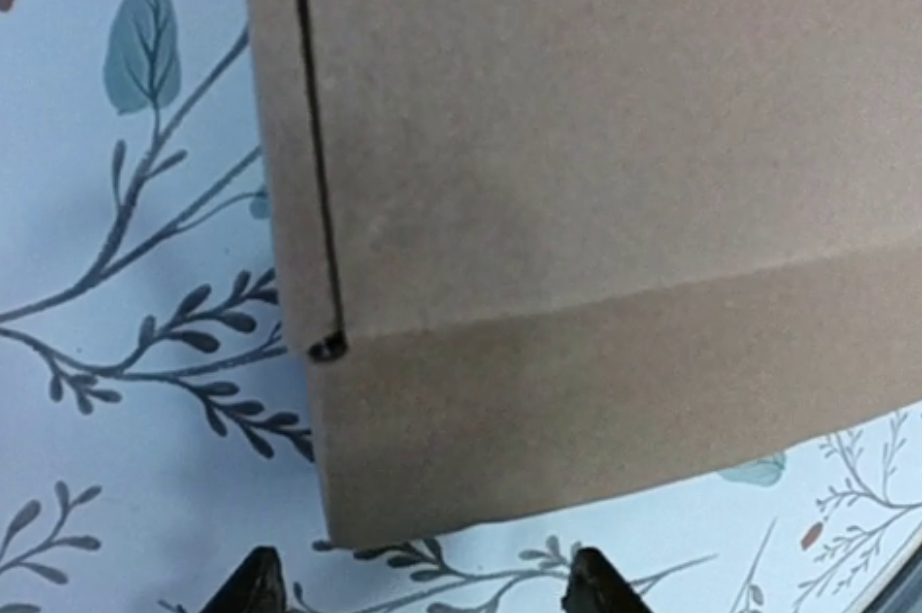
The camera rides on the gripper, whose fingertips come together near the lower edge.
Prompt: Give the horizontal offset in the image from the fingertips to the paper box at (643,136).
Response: 2.3 centimetres right, more or less.

